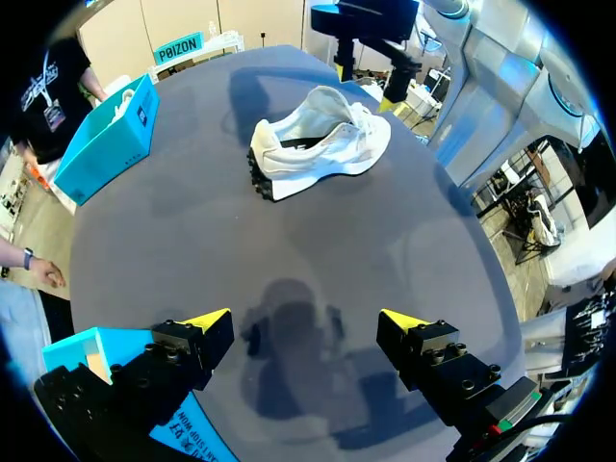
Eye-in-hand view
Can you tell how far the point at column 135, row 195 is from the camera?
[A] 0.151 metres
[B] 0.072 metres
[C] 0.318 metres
C
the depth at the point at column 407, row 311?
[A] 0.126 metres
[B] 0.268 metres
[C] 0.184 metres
B
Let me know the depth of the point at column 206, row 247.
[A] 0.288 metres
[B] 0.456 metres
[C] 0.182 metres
A
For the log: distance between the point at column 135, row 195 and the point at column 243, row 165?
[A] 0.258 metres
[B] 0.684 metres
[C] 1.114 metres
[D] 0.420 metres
A
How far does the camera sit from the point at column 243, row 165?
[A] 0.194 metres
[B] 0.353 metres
B
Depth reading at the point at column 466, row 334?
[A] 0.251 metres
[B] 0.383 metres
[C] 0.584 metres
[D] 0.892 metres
A
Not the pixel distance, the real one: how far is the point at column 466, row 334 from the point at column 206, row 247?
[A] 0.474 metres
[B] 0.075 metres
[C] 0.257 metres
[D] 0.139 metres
A
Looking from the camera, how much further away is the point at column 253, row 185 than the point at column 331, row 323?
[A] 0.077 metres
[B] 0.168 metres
A
